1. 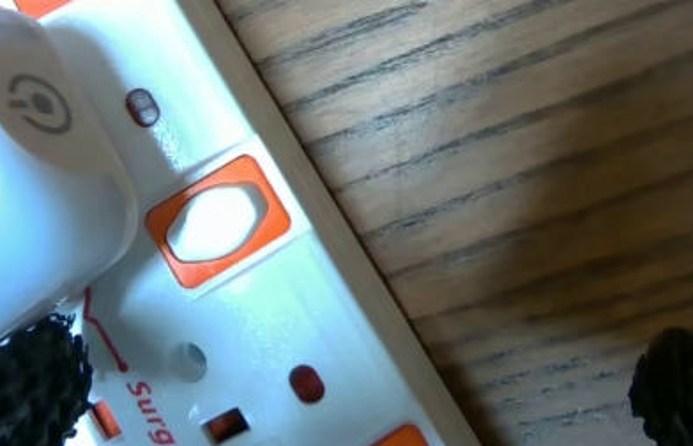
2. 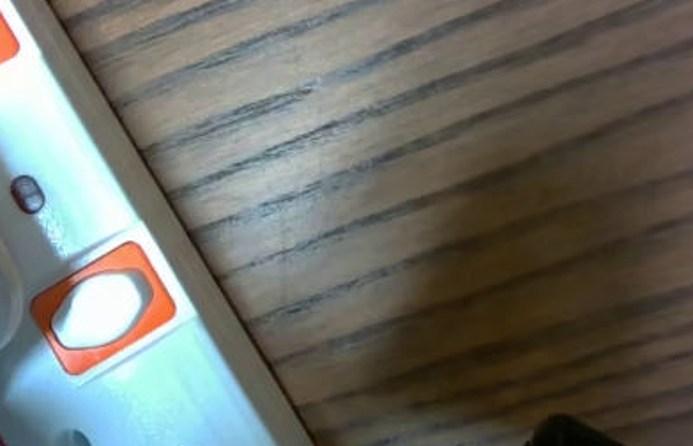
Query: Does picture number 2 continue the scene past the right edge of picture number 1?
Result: yes
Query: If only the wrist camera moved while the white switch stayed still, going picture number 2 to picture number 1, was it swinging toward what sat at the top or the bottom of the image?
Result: the bottom
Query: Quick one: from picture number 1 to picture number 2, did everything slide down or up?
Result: down
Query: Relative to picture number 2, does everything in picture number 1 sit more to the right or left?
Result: right
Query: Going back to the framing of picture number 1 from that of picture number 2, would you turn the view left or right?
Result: left
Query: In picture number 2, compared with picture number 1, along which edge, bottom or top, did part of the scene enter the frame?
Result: top
